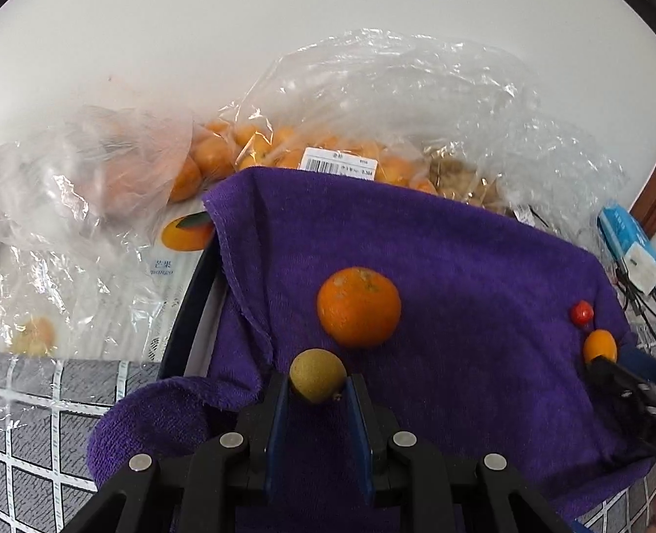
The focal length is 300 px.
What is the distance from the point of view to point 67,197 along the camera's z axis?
13.6 centimetres

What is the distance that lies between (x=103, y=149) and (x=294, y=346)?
0.18 m

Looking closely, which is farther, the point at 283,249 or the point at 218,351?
the point at 283,249

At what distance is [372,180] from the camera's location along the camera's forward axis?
0.21m

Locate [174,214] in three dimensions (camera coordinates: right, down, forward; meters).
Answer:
(-0.116, -0.043, 0.207)

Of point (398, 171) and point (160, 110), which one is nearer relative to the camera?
point (398, 171)

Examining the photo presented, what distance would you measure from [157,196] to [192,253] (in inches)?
1.76

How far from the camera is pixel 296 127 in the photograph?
229 mm

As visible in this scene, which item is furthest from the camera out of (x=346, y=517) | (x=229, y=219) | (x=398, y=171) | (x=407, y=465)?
(x=398, y=171)

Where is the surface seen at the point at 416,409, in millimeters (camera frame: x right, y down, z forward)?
(44, 68, 130)

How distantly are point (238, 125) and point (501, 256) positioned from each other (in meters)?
0.23

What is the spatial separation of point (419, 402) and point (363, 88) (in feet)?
0.79

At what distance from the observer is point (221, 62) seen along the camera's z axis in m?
0.24

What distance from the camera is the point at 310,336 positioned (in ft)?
0.49

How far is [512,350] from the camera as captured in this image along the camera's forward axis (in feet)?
0.53

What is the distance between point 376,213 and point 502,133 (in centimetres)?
18.5

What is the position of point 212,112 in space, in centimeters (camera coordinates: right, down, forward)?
(-11.8, -16.7, 27.3)

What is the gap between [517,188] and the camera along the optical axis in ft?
0.77

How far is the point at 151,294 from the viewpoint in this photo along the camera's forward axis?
139 millimetres

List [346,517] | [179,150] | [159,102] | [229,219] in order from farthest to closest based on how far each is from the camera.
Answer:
[159,102] > [179,150] > [229,219] > [346,517]

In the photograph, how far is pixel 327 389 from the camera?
0.10 meters

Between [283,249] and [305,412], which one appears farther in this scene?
[283,249]

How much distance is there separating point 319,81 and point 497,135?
0.590 feet
